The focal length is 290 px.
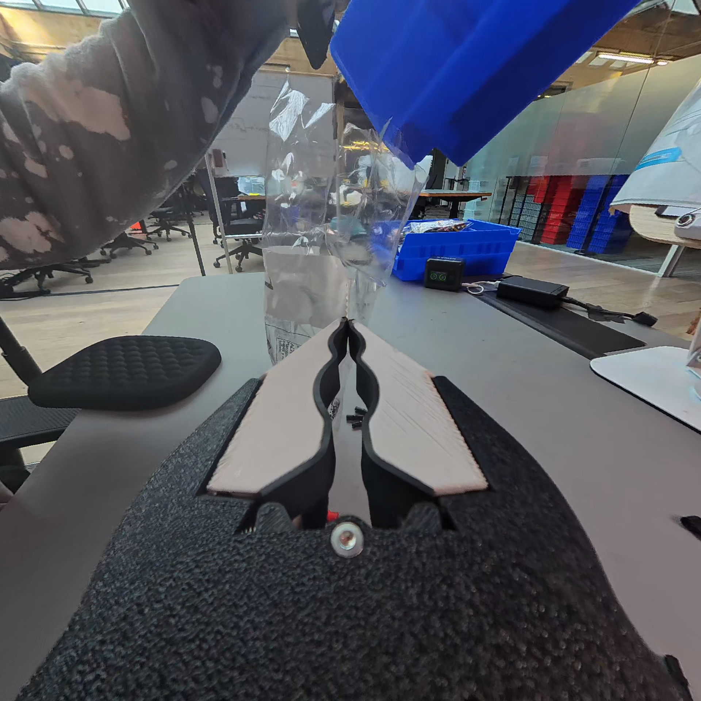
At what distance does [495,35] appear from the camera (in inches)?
5.99

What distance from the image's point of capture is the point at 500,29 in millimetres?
150

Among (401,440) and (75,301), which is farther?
(75,301)

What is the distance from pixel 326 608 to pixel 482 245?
28.79 inches

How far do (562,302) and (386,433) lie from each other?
1.993ft

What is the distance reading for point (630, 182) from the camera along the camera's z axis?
350 millimetres

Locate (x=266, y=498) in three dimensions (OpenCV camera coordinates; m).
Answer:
(-0.018, 0.031, 0.063)

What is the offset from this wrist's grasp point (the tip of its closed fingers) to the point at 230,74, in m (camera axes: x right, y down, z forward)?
(-0.104, -0.224, 0.101)

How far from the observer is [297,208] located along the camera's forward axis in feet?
0.504

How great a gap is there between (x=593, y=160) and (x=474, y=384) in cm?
488.7

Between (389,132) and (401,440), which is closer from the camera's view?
(401,440)

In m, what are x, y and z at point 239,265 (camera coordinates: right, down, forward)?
(-1.267, -0.963, 3.352)

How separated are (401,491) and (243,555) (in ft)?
0.116

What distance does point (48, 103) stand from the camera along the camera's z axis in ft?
0.721

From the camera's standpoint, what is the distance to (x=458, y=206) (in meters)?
3.239

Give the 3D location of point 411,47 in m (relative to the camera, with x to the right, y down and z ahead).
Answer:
(0.034, -0.166, 0.161)

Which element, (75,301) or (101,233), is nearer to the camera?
(101,233)

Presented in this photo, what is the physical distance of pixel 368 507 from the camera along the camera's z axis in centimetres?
20.4

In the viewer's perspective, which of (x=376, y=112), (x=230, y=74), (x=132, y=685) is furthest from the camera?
(x=230, y=74)

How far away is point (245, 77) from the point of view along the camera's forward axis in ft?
0.895

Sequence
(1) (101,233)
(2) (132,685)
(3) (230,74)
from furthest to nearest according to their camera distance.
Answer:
(1) (101,233) > (3) (230,74) > (2) (132,685)

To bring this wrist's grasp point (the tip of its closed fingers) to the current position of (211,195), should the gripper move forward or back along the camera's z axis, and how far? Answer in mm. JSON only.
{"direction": "forward", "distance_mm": 2595}

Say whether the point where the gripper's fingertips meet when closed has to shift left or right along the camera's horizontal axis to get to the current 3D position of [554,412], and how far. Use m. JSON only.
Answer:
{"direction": "right", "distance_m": 0.201}

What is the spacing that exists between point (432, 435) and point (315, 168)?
0.141 metres

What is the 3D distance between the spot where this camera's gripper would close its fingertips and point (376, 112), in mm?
135

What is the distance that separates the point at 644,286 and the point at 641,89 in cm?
214.1

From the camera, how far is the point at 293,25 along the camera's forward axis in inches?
10.32
